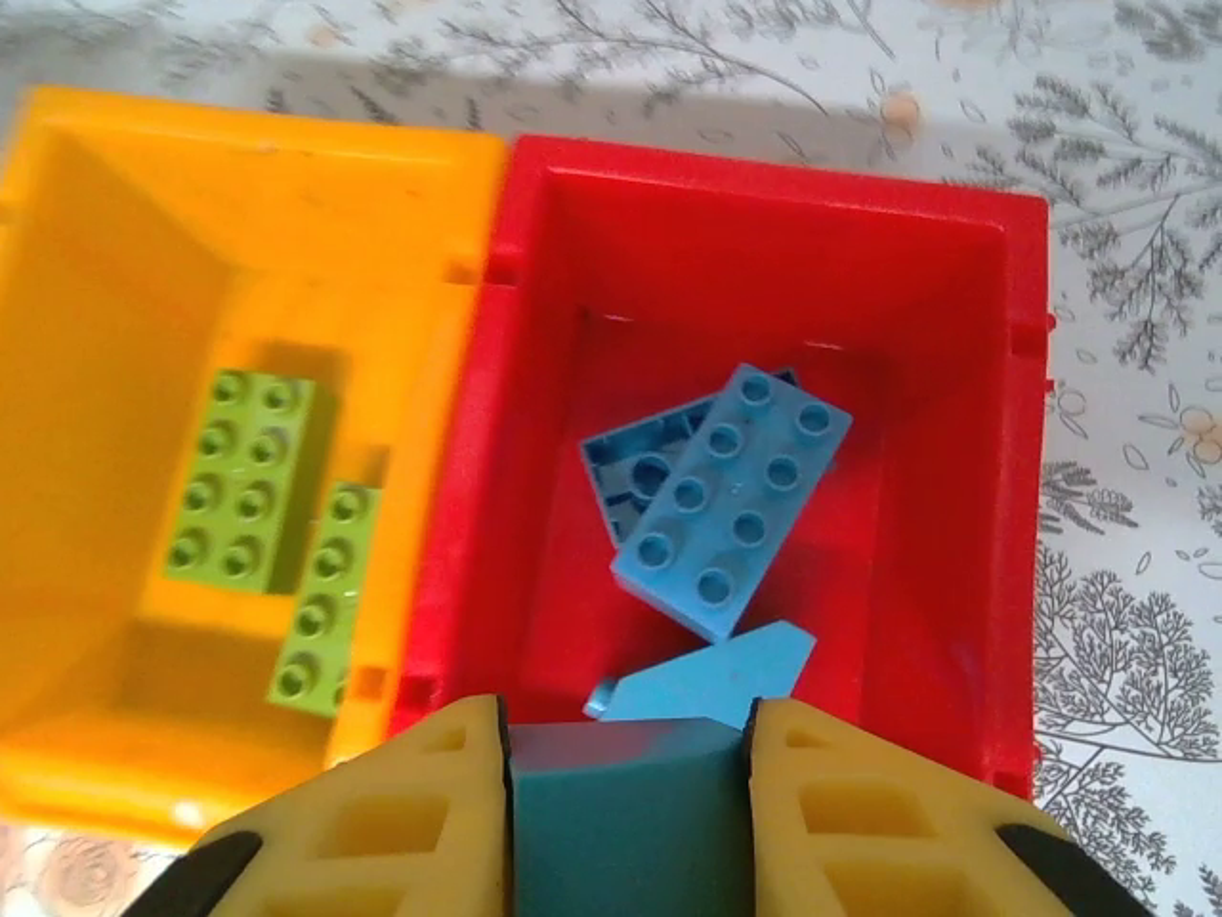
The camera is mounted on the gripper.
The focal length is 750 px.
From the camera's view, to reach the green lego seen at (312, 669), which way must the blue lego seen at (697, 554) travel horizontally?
left
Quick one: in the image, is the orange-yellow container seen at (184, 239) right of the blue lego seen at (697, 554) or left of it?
left
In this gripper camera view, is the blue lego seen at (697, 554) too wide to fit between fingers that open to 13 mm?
yep
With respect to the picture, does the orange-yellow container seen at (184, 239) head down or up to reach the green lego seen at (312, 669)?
down
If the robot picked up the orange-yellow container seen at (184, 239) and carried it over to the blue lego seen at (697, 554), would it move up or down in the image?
down
